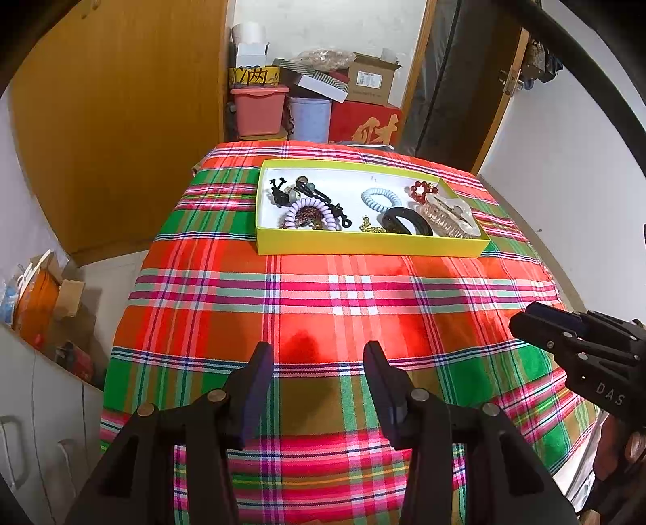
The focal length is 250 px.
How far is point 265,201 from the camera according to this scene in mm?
282

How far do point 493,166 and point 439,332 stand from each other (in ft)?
6.927

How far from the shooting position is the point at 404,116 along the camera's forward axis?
1.131 m

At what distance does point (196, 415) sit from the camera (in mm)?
64

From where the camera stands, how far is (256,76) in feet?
2.156

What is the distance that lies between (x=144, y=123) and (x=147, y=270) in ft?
1.990

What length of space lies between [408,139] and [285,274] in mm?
1894

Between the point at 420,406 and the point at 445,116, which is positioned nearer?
the point at 420,406

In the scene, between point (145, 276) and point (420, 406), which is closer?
point (420, 406)

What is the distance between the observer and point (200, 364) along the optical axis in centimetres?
16.1

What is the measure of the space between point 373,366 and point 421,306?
5.71 inches

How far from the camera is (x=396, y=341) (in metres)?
0.195

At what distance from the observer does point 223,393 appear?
2.94 inches

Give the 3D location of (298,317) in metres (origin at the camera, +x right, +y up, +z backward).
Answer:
(-0.018, -0.028, -0.198)

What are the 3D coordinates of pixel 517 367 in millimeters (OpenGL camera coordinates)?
(205, -89, -187)

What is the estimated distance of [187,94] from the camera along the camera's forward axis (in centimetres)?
45.7

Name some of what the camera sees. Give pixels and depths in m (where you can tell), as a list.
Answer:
- lilac coil tie (308, 212)
- table (323, 291): 0.218 m
- red bead bracelet (422, 189)
- pale blue coil tie (382, 198)
- black bangle (405, 221)
- shallow yellow tray (363, 244): 0.238 m

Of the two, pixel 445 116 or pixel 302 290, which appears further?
pixel 445 116
